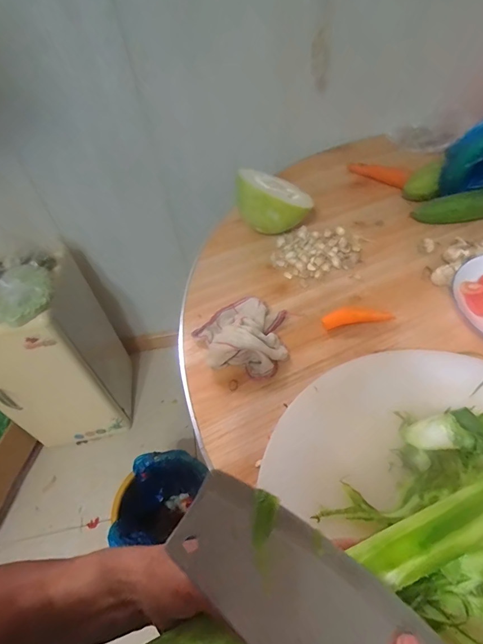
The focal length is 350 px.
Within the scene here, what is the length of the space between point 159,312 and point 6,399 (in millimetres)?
596

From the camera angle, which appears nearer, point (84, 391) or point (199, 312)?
point (199, 312)

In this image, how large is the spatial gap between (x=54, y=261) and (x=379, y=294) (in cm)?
89.3

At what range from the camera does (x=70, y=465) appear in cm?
116.8

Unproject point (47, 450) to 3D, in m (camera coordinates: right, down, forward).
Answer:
(-0.642, 0.427, 1.152)

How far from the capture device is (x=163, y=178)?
0.99 metres

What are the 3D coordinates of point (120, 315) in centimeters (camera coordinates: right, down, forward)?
(-46.8, -2.3, 136.9)

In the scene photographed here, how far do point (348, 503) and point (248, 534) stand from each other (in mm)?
182

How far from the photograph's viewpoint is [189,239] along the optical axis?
1.27m

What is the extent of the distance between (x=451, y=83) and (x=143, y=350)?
4.455 ft

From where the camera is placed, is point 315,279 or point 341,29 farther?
point 341,29

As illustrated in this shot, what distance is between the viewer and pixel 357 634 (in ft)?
0.69

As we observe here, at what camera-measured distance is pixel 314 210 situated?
2.728 ft

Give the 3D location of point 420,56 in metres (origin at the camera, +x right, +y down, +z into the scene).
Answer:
(0.467, -0.689, 0.932)

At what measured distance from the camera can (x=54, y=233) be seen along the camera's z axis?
2.976 ft

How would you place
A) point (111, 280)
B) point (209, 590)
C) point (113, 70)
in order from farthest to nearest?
point (111, 280)
point (113, 70)
point (209, 590)

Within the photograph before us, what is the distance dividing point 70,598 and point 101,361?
4.266 feet

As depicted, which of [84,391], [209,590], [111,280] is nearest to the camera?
[209,590]

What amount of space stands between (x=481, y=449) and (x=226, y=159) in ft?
3.30

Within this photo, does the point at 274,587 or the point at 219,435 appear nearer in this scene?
the point at 274,587

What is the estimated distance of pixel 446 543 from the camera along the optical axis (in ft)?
0.76

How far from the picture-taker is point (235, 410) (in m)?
0.49

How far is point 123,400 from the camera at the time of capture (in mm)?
1614
